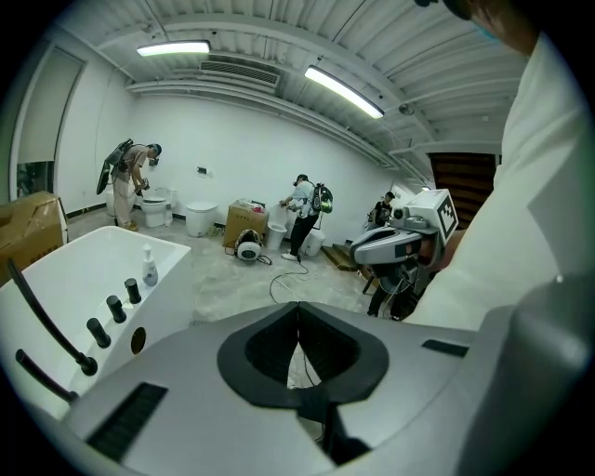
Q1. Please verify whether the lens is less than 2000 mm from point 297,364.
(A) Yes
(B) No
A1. A

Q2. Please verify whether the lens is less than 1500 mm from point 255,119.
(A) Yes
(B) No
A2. B

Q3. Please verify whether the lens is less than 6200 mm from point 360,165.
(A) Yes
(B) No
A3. A

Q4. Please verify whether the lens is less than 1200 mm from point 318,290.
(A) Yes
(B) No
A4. B

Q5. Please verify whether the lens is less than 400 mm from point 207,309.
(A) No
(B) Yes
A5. A

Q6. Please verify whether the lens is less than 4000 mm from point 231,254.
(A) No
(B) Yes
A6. B

